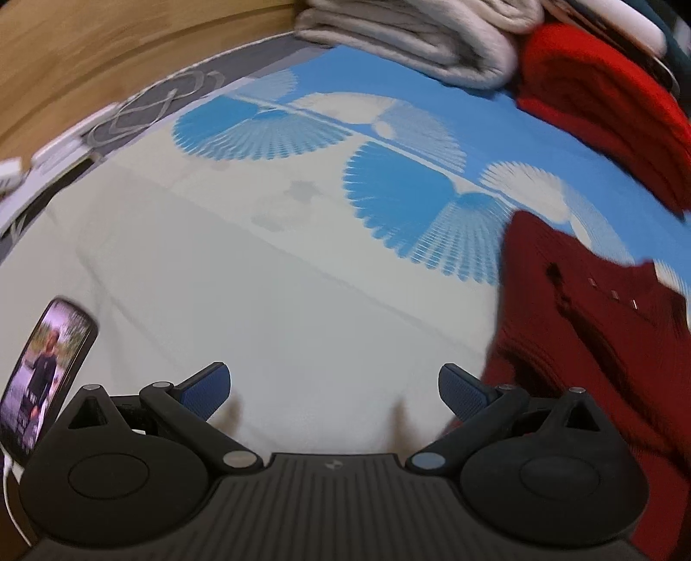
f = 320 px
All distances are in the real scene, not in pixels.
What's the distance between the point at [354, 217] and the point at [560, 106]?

23.6 in

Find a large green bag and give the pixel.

not in the image

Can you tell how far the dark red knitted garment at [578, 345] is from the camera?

8.0 in

